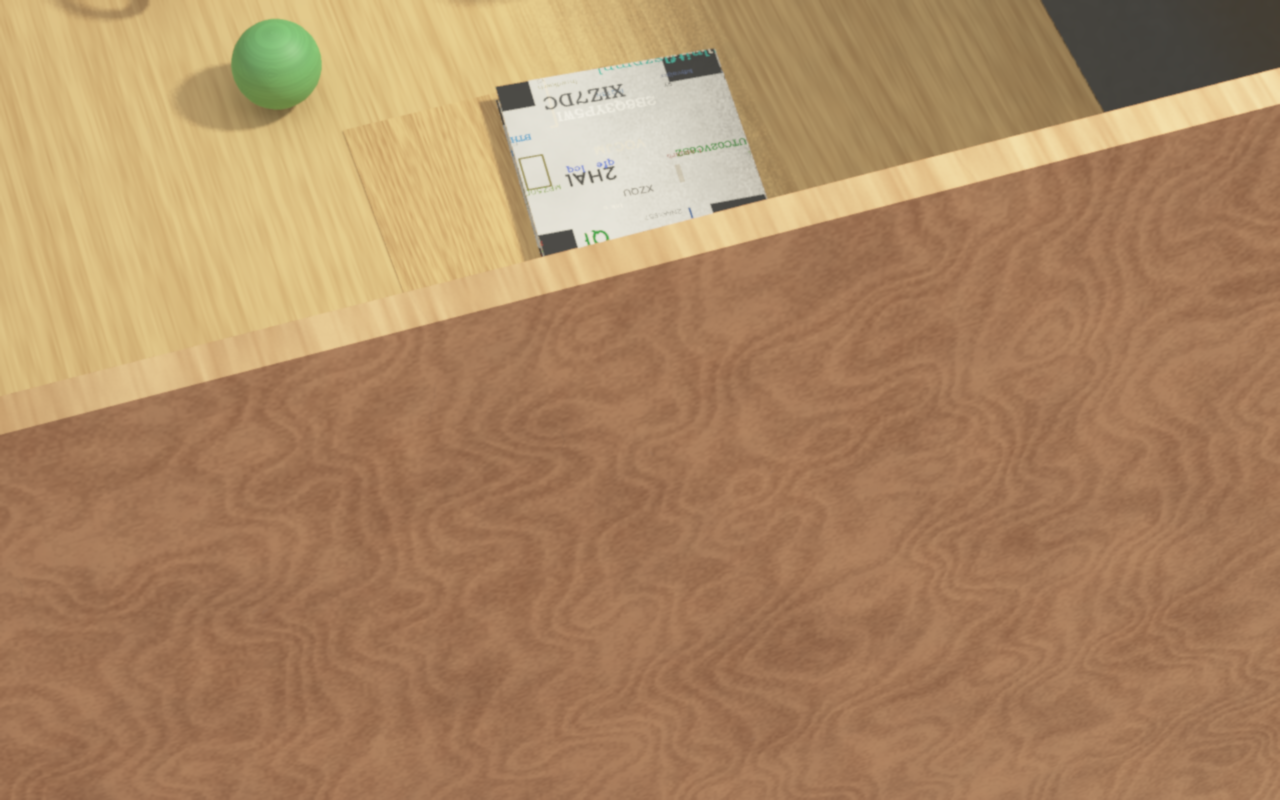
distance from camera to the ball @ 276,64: 7 ft
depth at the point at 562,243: 7 ft
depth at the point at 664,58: 7 ft
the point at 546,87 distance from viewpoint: 7 ft
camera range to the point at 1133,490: 6 ft
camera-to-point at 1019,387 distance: 5 ft
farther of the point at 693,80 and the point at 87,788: The point at 693,80
